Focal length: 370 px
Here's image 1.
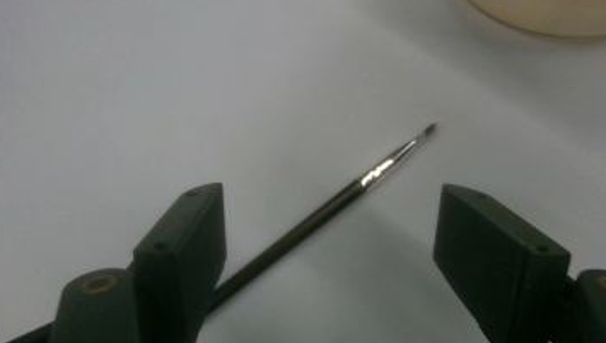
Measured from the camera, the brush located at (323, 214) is 13.7 centimeters away.
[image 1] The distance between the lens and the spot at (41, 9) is 17.2 centimeters.
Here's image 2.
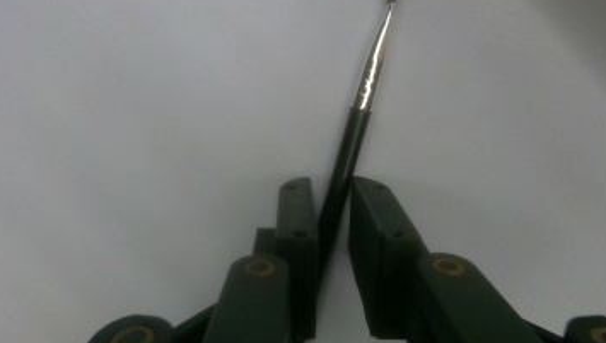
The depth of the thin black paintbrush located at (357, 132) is 11.2 centimeters.
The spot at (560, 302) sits 11.5 centimeters from the camera.
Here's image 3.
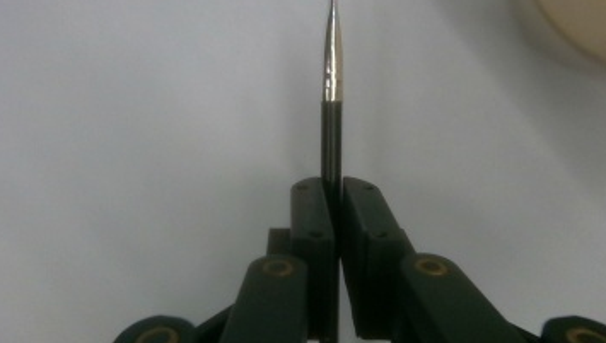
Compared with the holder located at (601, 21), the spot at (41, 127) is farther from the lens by 2.2 centimeters.
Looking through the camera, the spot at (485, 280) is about 13.5 centimeters away.
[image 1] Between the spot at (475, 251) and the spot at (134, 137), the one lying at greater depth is the spot at (134, 137).
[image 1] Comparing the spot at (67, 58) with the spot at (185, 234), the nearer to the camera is the spot at (185, 234).
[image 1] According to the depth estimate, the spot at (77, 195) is 14.6 centimeters from the camera.
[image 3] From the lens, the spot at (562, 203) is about 13.6 centimeters away.
